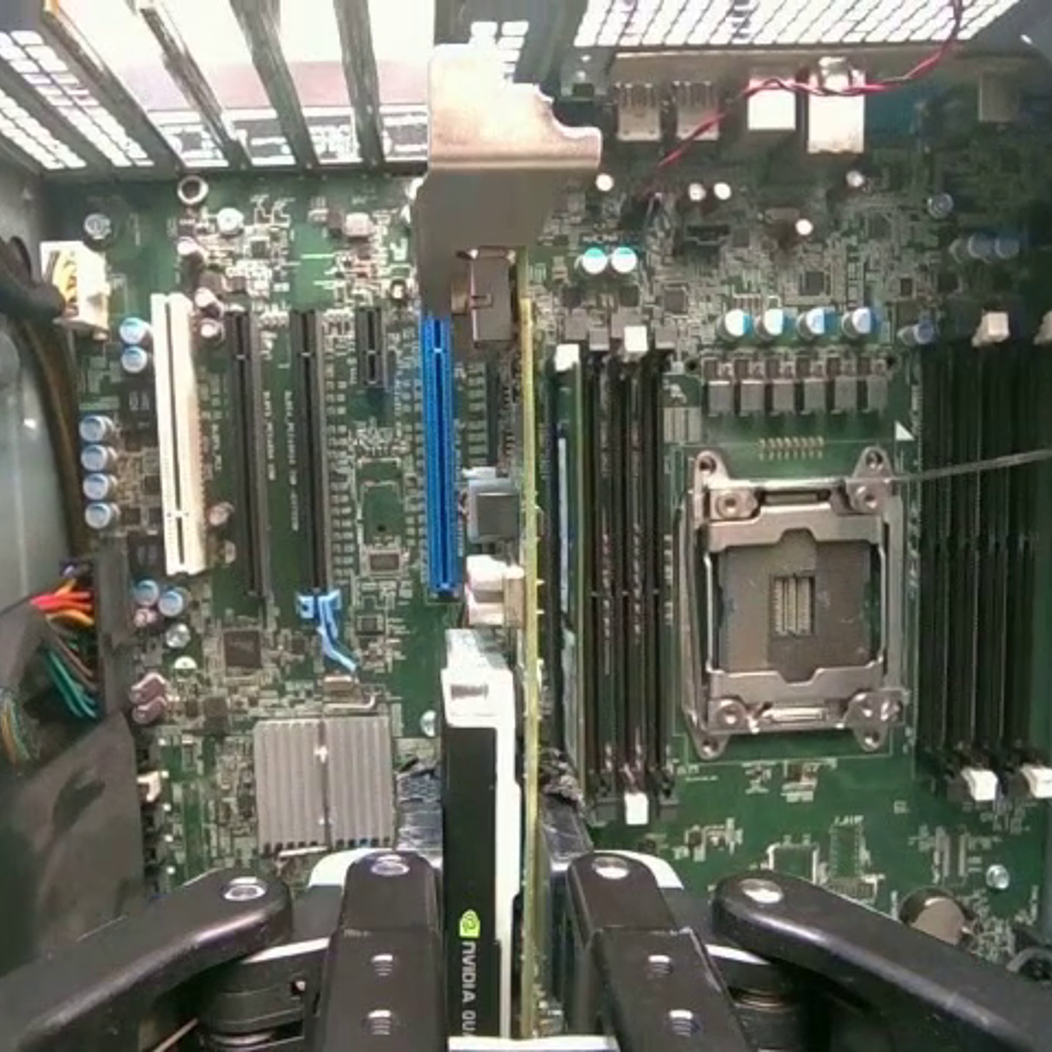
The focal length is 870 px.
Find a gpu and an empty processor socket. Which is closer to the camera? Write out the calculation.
Gpu: at (481, 746), depth: about 12.5 cm
Empty processor socket: at (794, 592), depth: about 28.6 cm
Depths: 12.5 < 28.6
Closer: gpu
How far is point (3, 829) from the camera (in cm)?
18.6
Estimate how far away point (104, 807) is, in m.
0.24
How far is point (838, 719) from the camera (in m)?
0.29
